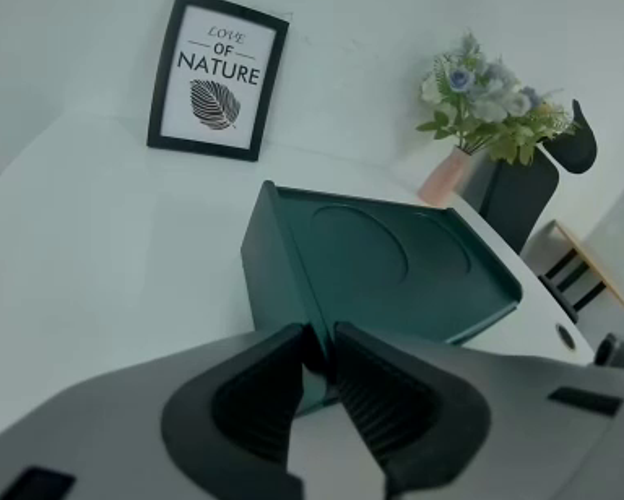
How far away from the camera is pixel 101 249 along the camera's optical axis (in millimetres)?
162

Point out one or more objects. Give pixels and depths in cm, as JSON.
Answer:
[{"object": "green box", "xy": [376, 255], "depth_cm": 17.7}]

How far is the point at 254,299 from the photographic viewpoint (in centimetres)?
17.6

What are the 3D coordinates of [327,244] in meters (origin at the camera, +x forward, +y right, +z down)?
(0.166, 0.010, -0.004)

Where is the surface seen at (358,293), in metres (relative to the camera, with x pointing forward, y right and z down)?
(0.151, 0.028, 0.027)

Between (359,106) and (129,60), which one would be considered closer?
(129,60)

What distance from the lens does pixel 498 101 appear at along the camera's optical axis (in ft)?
0.887

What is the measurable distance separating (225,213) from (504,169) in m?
0.707

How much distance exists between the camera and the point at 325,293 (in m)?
0.145

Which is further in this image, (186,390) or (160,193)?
(160,193)

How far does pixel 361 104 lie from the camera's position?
1.248 ft

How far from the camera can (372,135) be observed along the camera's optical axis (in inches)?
17.33

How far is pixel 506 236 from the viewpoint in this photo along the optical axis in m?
0.741

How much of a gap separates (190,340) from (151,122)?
26.0 centimetres

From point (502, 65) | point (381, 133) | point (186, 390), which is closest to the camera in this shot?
point (186, 390)

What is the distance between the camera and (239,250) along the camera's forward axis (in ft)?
0.731

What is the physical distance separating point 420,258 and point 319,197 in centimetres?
9.9

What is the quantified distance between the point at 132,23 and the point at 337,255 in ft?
1.201
